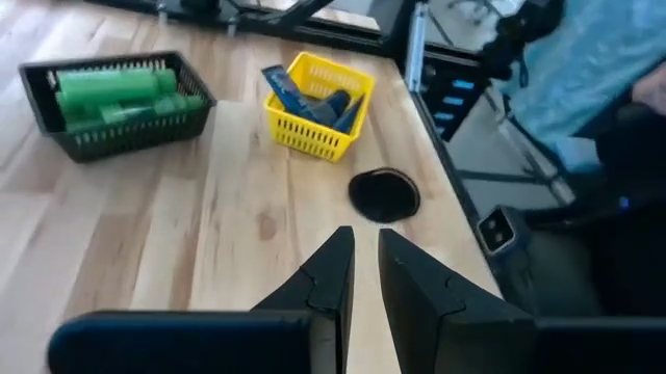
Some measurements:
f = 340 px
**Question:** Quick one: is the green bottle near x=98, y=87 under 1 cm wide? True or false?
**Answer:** false

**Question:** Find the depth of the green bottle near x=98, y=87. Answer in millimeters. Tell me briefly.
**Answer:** The depth of the green bottle near x=98, y=87 is 313 mm.

